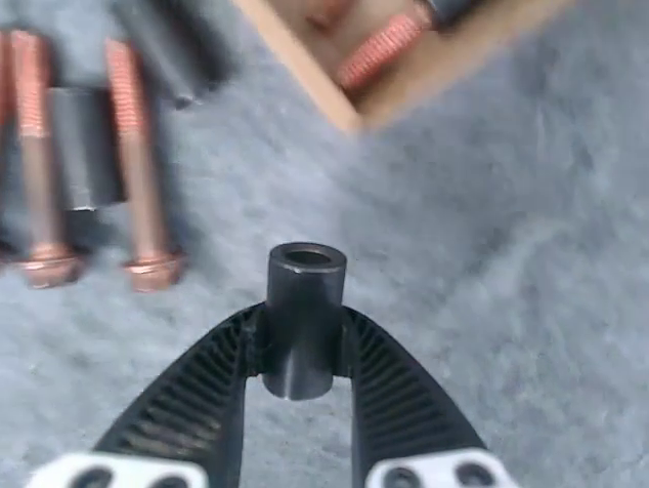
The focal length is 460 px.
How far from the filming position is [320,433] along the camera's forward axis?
18.2 centimetres

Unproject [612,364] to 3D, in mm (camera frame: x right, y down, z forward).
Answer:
(111, 46, 180)

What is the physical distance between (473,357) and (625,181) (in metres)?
0.08

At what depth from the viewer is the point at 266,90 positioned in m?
0.15

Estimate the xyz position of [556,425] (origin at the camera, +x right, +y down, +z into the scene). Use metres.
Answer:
(0.092, 0.072, 0.187)

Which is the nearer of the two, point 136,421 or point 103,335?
point 136,421

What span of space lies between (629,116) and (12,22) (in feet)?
0.65

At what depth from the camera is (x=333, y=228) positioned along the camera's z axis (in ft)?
0.53

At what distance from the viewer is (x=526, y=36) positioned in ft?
0.48

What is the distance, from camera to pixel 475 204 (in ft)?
0.53

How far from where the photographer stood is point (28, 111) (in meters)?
0.14

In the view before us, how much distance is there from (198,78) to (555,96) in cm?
11.4

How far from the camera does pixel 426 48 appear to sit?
0.13 m

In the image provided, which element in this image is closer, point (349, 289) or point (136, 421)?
point (136, 421)

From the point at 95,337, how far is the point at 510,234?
155 millimetres

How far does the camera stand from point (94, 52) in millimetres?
142

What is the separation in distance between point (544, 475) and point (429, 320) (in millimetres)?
86

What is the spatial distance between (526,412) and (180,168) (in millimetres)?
160

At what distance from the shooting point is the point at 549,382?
0.595 ft

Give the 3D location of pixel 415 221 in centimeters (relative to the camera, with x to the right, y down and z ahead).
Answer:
(3.2, -0.8, 16.3)

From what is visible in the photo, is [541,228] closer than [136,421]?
No
